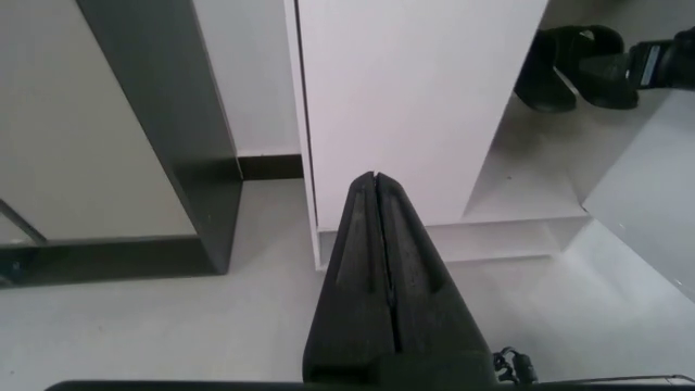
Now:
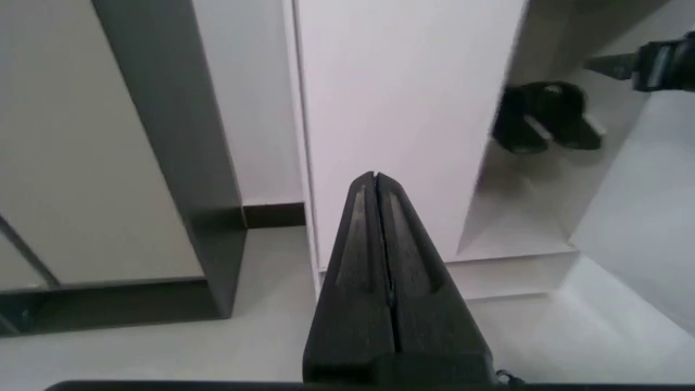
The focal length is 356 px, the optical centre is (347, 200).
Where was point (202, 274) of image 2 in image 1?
[195, 233]
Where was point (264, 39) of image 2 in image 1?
out of view
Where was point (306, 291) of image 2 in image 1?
[305, 249]
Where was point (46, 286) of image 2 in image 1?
[31, 241]
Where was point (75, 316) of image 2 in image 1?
[68, 270]
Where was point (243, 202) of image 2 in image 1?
[238, 153]
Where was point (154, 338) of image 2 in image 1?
[150, 292]
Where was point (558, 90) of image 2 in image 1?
[593, 37]
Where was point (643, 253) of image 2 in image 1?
[663, 224]
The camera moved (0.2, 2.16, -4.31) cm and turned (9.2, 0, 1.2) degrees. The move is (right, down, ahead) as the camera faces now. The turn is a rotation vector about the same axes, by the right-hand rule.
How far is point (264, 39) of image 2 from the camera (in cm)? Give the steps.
In image 1: out of view, so can't triangulate
Depth ≈ 60.9 cm
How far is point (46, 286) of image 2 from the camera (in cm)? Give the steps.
In image 1: (31, 241)
Lens distortion: small
With the camera's turn undone = (31, 241) rotated by (-9.2, 0, -1.2) degrees = (22, 307)
Parallax in x = 22 - 46 = -24 px
Pixels from centre = 22 - 347 = -325 px
Depth = (focal length * move right - pixels from centre * move ahead) / parallax = (356 * 0.2 - (-325) * (-4.31)) / (-24) = (71.2 - 1400.75) / (-24) = -1329.55 / (-24) = 55.4 cm
